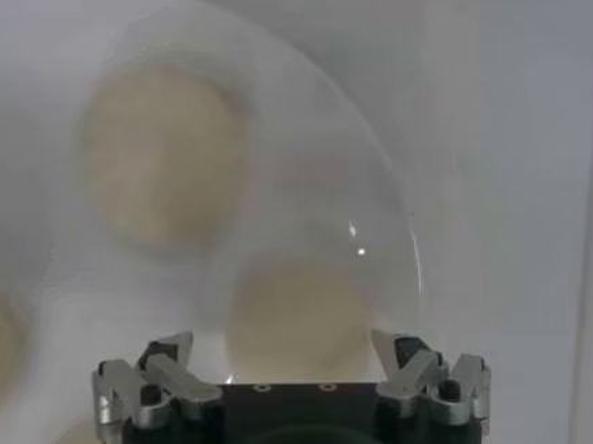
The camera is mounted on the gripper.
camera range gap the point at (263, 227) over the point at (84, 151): 35 mm.
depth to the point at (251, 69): 229 mm.
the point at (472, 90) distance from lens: 302 mm.
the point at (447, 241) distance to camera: 295 mm.
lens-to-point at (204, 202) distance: 233 mm.
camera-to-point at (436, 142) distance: 292 mm.
